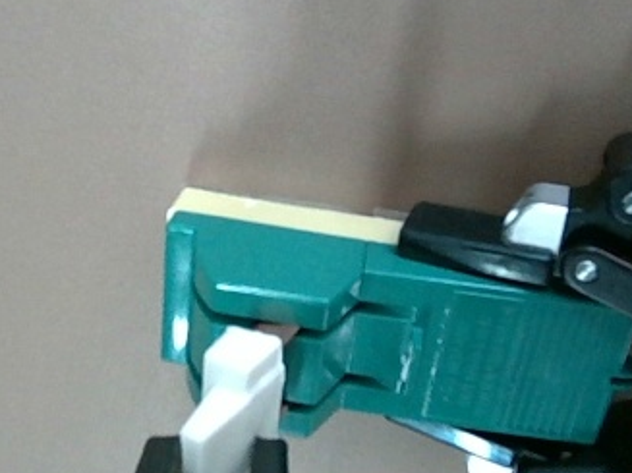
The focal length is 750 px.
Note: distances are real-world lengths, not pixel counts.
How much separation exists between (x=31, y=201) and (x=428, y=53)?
0.120 m

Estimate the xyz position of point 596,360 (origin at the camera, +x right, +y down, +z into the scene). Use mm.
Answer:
(68, 30, 187)

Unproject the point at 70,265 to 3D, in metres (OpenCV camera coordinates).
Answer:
(-0.075, 0.009, 0.223)

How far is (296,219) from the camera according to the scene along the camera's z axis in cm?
19.6

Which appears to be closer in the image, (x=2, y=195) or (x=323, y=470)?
(x=2, y=195)

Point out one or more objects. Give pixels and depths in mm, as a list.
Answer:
- switch [414,342]: 187 mm

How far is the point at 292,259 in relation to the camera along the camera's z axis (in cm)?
18.0

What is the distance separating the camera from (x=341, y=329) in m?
0.178

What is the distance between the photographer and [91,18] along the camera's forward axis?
191 millimetres

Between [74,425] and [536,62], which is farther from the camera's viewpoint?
[74,425]

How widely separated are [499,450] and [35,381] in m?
0.147

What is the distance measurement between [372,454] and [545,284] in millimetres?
91

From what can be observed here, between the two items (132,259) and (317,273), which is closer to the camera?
(317,273)

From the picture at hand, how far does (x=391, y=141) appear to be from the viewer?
0.647 ft

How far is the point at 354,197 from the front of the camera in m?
0.205

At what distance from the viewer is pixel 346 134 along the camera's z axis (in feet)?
0.648

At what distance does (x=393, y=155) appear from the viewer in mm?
199

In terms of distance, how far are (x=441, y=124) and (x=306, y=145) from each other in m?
0.036
